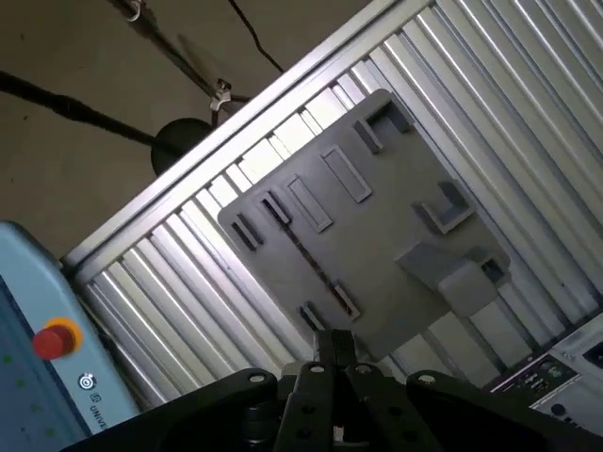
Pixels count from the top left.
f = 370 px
Depth of point (464, 222) from the viewer?
A: 18 cm
B: 9 cm
C: 74 cm
D: 36 cm
D
Check: point (28, 408) nearer than 30 cm to camera?
A: Yes
B: No
B
How far away from the viewer does point (85, 228) sit?
A: 118 cm
B: 219 cm
A
Distance of point (327, 305) from the lens?
A: 135 cm
B: 71 cm
C: 257 cm
D: 37 cm
D
Let me know the depth of point (179, 253).
A: 20 cm
B: 38 cm
C: 11 cm
B
